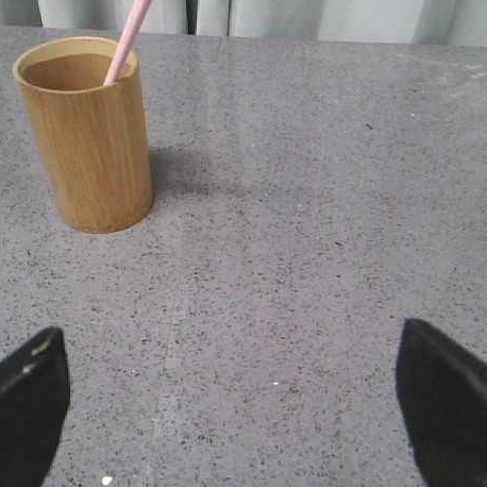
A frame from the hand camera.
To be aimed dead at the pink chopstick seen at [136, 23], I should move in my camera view up.
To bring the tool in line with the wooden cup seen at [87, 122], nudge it left.
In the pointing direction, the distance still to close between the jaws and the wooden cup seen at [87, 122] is 9.6 inches.
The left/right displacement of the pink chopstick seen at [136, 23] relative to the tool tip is 2.3 inches to the left.
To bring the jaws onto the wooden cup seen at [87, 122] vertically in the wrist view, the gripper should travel 0.4 inches up.
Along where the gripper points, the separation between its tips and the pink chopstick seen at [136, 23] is 8.8 inches.
